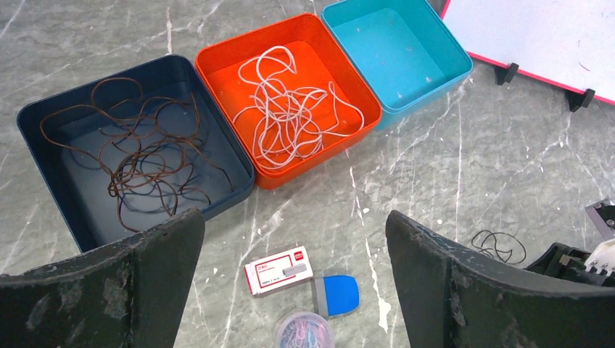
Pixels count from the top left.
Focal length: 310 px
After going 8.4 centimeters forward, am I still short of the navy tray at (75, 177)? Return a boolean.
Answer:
True
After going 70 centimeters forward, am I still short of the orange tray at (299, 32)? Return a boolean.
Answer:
False
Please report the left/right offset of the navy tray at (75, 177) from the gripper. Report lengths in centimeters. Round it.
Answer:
26 left
